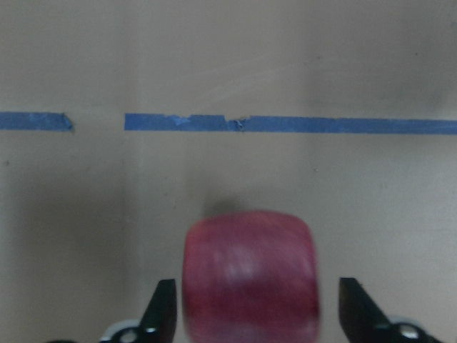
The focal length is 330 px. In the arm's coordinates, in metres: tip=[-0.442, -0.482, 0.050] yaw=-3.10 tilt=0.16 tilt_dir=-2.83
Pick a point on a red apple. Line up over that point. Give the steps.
Red apple: pixel (250, 279)
Spot straight below the gripper: (256, 291)
Gap right in the image: about -0.006 m
Gap up in the image: about 0.011 m
Image right, in the arm's axes = (cos(yaw), sin(yaw)) = (cos(-3.10), sin(-3.10)) = (-0.999, -0.042)
Image up, in the arm's axes = (-sin(yaw), cos(yaw)) = (0.042, -0.999)
Move = gap right * image right + gap up * image up = -0.006 * (-0.999, -0.042) + 0.011 * (0.042, -0.999) = (0.006, -0.011) m
New position = tip + move = (-0.442, -0.482) + (0.006, -0.011) = (-0.436, -0.493) m
Distance to move = sqrt(0.006^2 + (-0.011)^2) = 0.013 m
Lined up to begin with (within 0.02 m)? 0.013 < 0.02, so yes
